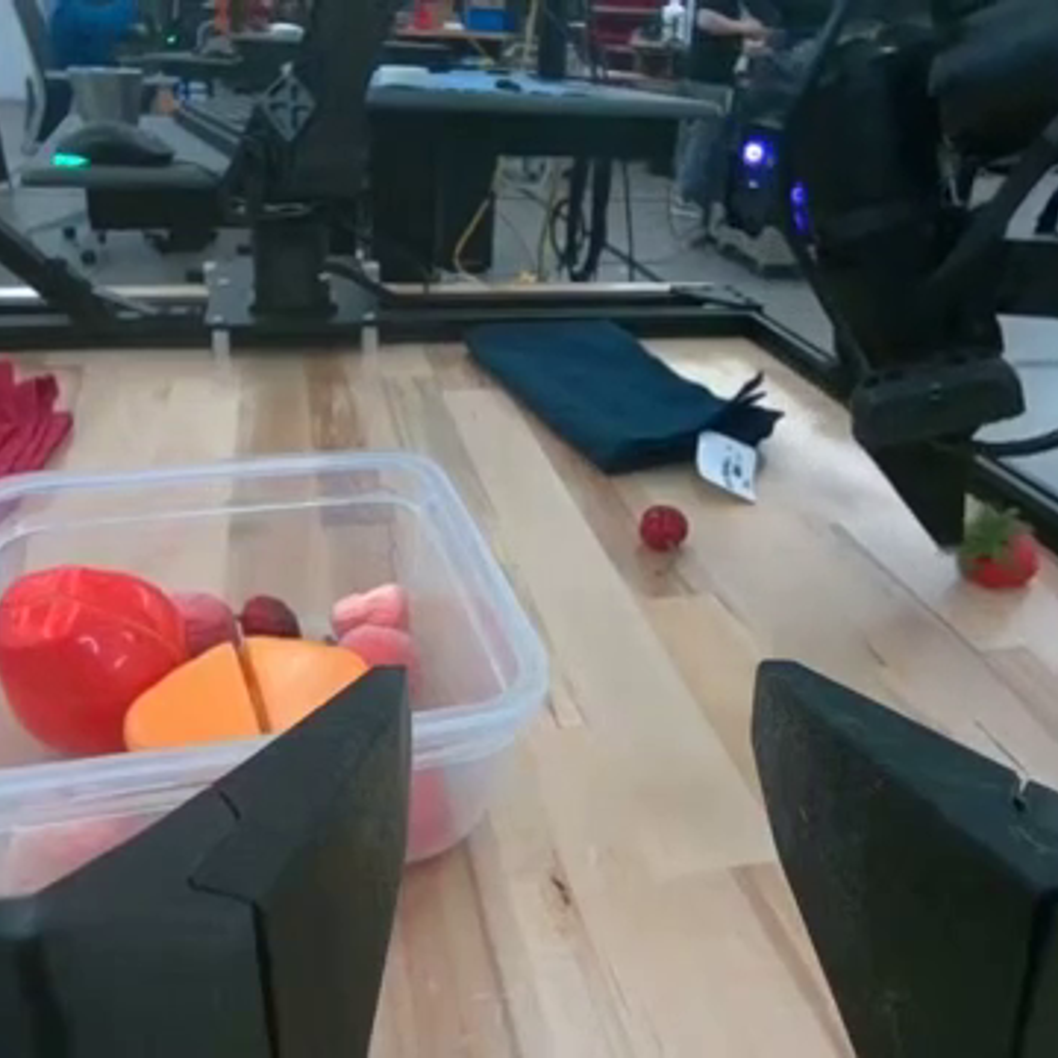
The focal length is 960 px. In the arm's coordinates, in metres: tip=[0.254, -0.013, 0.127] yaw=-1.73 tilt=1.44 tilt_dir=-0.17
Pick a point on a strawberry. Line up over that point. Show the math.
Strawberry: at (994, 551)
Spot straight below the gripper: below the image
Gap right in the image ≈ 0.232 m
Gap up in the image ≈ 0.297 m
Image right, in the arm's axes = (cos(yaw), sin(yaw)) = (cos(-1.73), sin(-1.73)) = (-0.159, -0.987)
Image up, in the arm's axes = (-sin(yaw), cos(yaw)) = (0.987, -0.159)
Move = gap right · image right + gap up · image up = 0.232 · (-0.159, -0.987) + 0.297 · (0.987, -0.159) = (0.256, -0.276) m
Target = tip + move = (0.254, -0.013) + (0.256, -0.276) = (0.510, -0.289) m
Distance to move = √(0.256² + (-0.276)²) = 0.376 m
Already lined up (within 0.02 m)? 0.376 ≥ 0.02, so no
